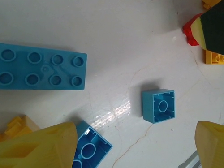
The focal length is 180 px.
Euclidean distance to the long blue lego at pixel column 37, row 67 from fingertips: 87 mm
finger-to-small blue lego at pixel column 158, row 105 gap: 100 mm
